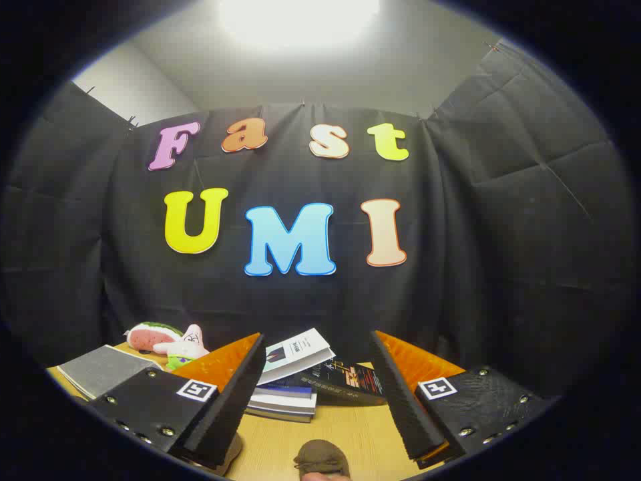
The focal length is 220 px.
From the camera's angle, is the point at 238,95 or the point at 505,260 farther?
the point at 238,95

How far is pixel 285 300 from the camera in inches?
32.63

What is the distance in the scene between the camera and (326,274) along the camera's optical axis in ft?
2.81

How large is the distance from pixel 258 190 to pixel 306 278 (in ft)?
1.60

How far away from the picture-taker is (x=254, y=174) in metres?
0.94

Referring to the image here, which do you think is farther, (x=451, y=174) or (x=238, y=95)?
(x=238, y=95)

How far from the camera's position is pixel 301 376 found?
41.3cm

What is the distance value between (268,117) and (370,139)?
581mm

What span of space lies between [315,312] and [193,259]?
58.1cm

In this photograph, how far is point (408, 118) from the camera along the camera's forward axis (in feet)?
3.51

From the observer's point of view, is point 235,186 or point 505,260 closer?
point 505,260

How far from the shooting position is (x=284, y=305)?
2.705ft

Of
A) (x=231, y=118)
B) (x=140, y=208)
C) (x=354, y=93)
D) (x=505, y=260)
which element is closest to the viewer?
(x=505, y=260)

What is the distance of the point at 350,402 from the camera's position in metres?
0.43

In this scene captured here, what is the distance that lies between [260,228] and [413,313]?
783mm

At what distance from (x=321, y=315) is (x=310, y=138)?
947mm

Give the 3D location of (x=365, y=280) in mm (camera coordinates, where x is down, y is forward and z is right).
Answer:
(187, 863, 184)

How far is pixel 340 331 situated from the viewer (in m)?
0.82

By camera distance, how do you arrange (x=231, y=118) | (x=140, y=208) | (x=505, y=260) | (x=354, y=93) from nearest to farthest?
(x=505, y=260) < (x=140, y=208) < (x=231, y=118) < (x=354, y=93)

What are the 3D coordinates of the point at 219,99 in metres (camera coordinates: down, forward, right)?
(-1.212, 1.172, -0.741)

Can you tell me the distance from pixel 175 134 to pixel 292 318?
1.36 m

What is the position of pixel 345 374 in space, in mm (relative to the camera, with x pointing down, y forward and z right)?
(402, 473, 67)

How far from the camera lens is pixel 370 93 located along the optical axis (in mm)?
1178
